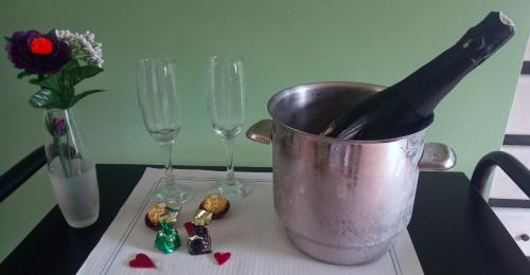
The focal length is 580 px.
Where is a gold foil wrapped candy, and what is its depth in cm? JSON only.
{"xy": [161, 215], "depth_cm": 76.7}
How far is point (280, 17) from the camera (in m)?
0.916
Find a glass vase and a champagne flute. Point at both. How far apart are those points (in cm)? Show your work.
Glass vase: at (70, 168), depth ≈ 75.5 cm
Champagne flute: at (162, 120), depth ≈ 82.8 cm
Offset across the image ≈ 12.6 cm
Depth offset = 82.8 − 75.5 = 7.3 cm
Distance = √(offset across the image² + depth offset²) = √(12.6² + 7.3²) = 14.6 cm
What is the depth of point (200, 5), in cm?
91.8
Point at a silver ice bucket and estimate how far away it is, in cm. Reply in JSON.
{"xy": [340, 173], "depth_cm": 61.7}
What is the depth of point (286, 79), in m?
0.959
